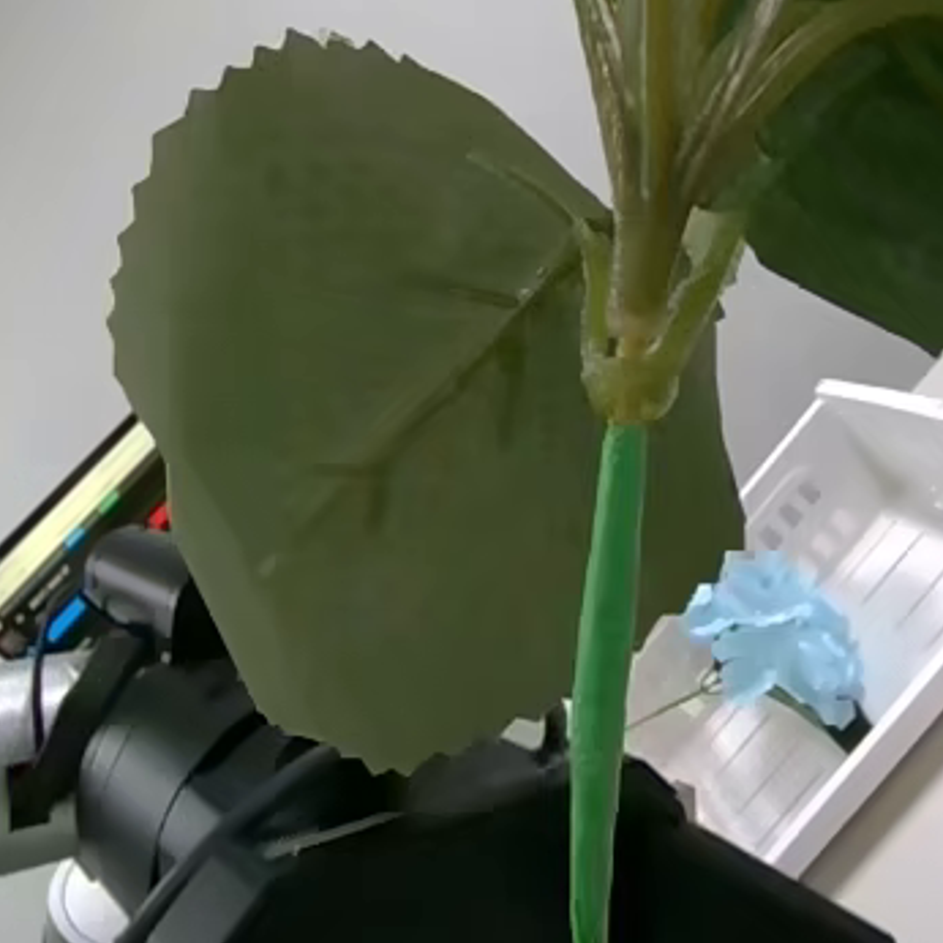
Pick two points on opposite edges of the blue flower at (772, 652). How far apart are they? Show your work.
Actual size ~ 9.6 cm
Opposite edges: (723, 691), (832, 605)
Size in pixels = sqrt((832 - 723)**2 + (691 - 605)**2) = 139 px
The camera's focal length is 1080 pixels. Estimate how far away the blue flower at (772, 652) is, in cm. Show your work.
Distance from the camera = focal length * actual size / size in pixels = 1080 * 9.6 / 139 = 74.6 cm
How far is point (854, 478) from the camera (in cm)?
89.8
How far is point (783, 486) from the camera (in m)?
0.89
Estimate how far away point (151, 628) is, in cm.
29.4
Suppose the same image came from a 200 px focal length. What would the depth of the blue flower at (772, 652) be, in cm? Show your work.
Distance from the camera = focal length * actual size / size in pixels = 200 * 9.6 / 139 = 13.8 cm
